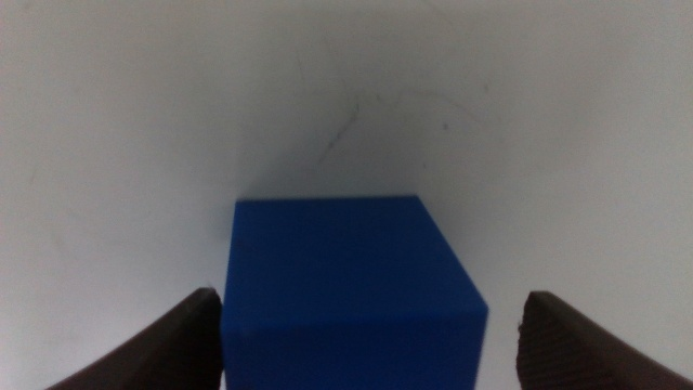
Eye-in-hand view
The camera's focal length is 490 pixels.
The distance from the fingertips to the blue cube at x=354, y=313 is 0.9 inches.
